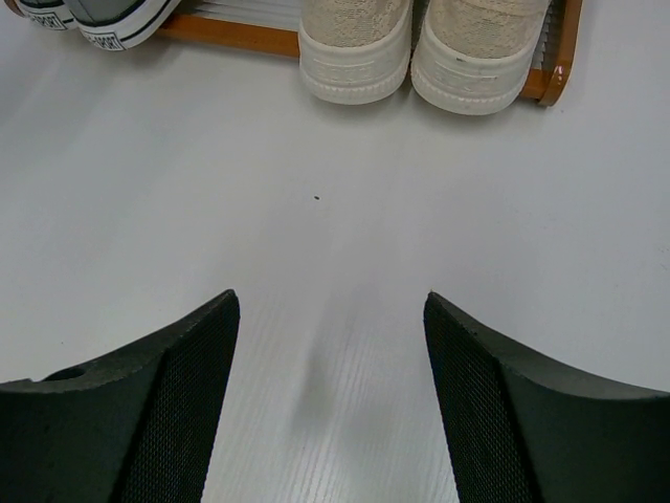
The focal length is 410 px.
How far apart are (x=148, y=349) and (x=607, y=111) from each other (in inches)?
13.45

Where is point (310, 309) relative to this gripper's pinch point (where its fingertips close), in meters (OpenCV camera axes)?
(-0.014, 0.021, 0.122)

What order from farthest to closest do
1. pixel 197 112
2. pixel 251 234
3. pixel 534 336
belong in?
pixel 197 112
pixel 251 234
pixel 534 336

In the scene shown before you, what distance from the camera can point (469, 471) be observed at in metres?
0.098

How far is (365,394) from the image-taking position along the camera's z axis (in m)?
0.251

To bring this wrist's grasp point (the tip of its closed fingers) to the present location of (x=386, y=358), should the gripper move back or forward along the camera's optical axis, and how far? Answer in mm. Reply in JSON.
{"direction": "forward", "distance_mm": 108}

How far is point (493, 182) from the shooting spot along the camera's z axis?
288 millimetres

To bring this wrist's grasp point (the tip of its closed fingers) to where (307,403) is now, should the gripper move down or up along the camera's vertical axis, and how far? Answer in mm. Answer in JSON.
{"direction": "down", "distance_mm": 76}

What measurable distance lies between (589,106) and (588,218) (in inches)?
3.59

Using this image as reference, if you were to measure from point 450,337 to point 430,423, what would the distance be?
154 mm

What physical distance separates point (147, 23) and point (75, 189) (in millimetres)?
139

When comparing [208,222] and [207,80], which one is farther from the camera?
[207,80]

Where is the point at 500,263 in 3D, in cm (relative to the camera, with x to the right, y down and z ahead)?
(10.8, 0.8, 27.0)

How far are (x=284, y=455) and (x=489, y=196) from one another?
0.706 ft

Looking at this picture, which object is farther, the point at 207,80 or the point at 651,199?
the point at 207,80

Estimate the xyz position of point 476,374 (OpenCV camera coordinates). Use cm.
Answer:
(3.2, 2.8, 9.3)

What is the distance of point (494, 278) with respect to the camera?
267mm

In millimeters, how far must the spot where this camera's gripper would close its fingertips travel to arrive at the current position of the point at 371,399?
127

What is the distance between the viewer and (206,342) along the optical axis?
111mm

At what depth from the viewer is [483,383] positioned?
0.089 metres

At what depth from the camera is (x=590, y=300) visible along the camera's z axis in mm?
257

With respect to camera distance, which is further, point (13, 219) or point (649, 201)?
point (13, 219)

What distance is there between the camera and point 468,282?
0.878 feet

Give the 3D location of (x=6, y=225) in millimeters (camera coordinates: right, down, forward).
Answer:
(-254, -19, 313)

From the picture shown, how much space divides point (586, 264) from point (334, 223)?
16.8 centimetres

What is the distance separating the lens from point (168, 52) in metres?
0.353

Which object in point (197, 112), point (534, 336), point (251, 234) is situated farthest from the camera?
point (197, 112)
